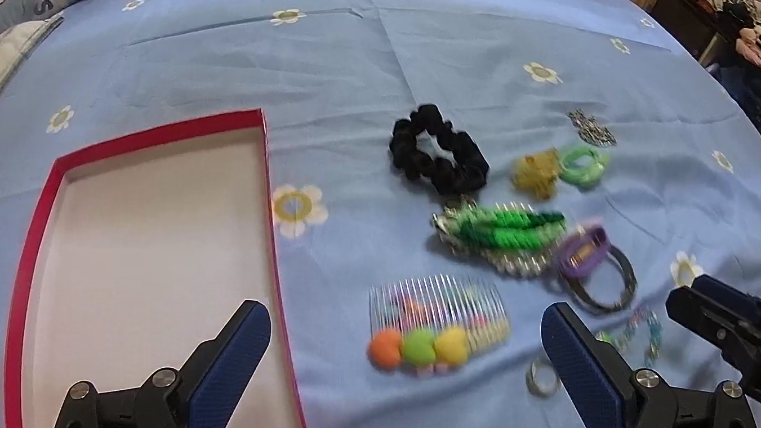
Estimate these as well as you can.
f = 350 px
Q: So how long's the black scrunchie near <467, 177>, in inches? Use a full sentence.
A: The longest measurement of the black scrunchie near <467, 177> is around 3.3 inches.
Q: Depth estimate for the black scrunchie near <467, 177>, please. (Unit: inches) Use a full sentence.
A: The black scrunchie near <467, 177> is at a depth of 9.8 inches.
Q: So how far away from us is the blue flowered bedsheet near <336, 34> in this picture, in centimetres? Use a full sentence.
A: The blue flowered bedsheet near <336, 34> lies at roughly 36.1 centimetres from the camera.
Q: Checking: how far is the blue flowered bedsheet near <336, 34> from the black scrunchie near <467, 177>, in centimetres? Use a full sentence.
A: In the real scene, the blue flowered bedsheet near <336, 34> and the black scrunchie near <467, 177> are separated by 24.6 centimetres, point to point.
